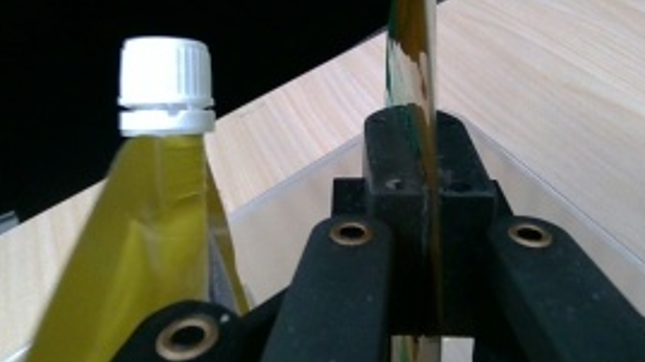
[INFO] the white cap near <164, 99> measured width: 1.9 centimetres
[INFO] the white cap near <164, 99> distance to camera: 11.2 centimetres
